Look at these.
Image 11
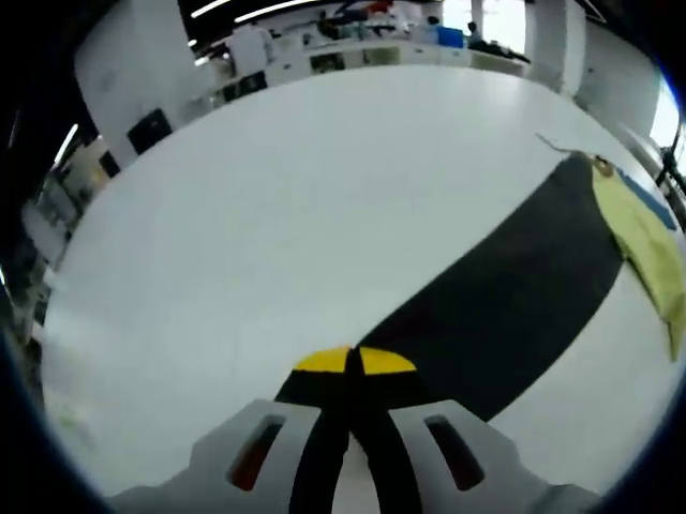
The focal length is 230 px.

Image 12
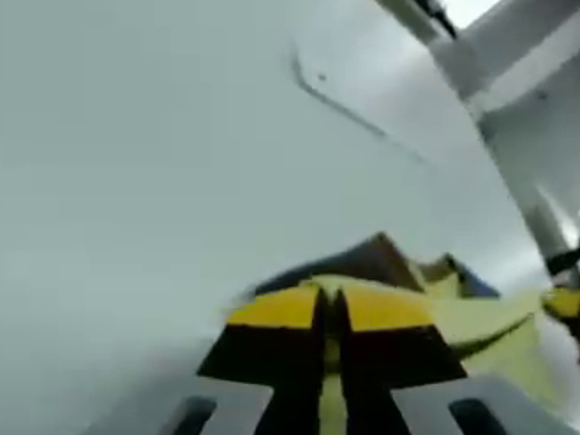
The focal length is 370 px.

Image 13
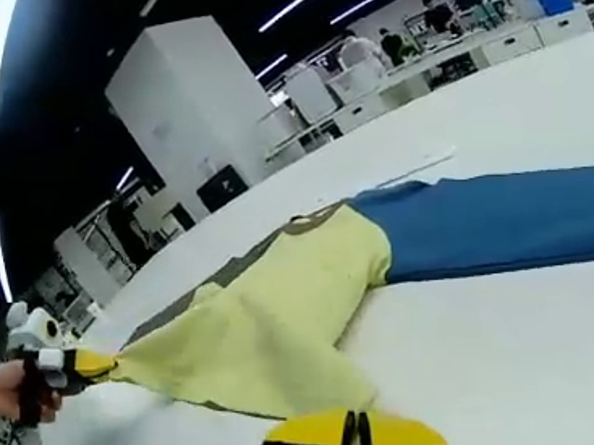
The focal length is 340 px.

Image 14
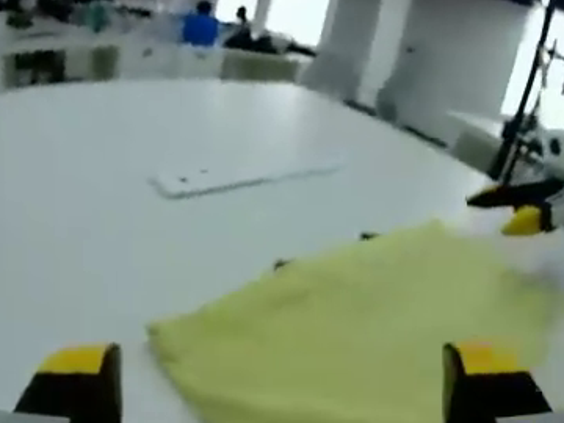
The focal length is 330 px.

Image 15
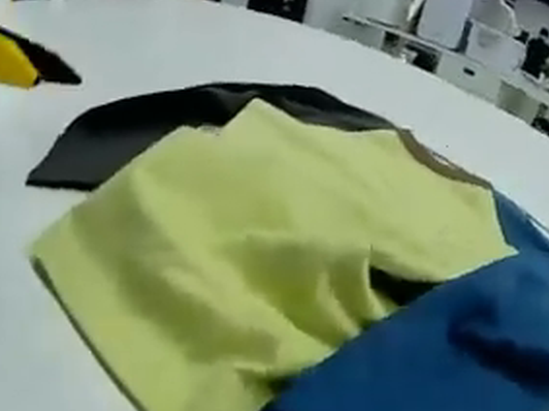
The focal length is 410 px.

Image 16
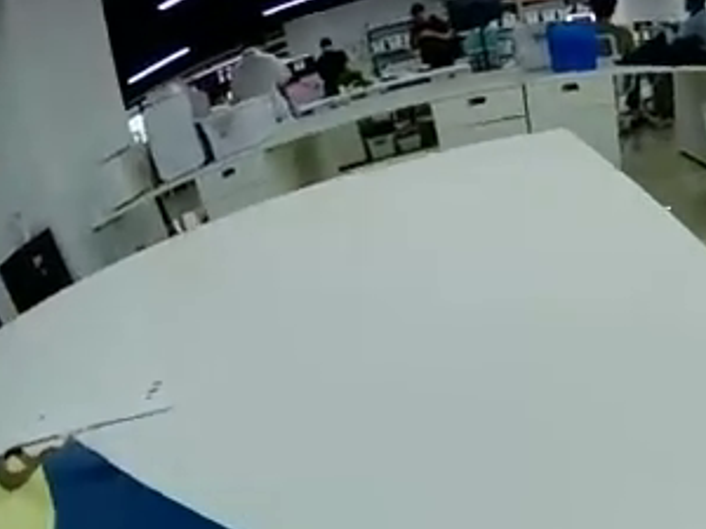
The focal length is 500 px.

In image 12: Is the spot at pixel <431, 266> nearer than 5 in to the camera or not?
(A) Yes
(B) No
B
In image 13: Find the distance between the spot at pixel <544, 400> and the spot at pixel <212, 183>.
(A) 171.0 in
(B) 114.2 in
B
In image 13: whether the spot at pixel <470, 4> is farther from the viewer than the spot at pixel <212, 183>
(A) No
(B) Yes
B
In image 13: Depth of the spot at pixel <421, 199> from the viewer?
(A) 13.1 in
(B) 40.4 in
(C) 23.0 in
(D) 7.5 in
A
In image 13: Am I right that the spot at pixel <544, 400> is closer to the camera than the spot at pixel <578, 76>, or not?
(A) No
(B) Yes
B
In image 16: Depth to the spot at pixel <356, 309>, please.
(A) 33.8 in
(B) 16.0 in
B
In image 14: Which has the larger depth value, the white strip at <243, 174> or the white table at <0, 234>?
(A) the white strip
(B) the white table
A
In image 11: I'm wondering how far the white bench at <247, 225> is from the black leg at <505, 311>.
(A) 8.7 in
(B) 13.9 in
A
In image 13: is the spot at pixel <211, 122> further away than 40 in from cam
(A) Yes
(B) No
A
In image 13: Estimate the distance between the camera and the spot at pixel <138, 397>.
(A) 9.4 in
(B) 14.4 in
B
